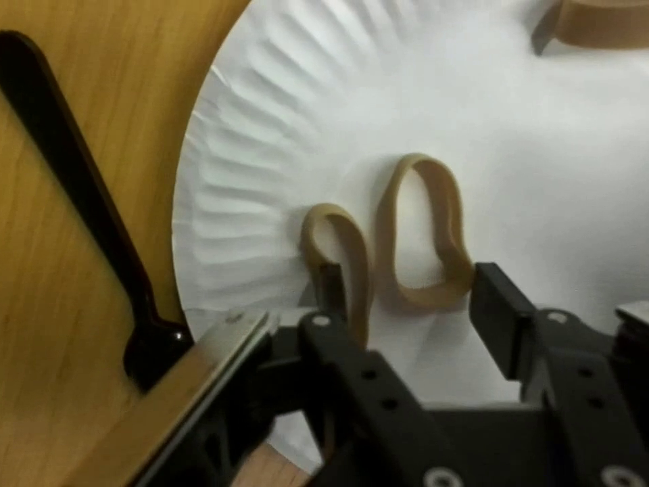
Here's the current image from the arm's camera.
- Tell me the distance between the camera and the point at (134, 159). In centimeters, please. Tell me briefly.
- Maybe 16.4 centimeters.
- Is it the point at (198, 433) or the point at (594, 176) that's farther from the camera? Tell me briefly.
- The point at (594, 176) is the farther one.
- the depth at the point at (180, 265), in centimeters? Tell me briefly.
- Estimated at 16.4 centimeters.
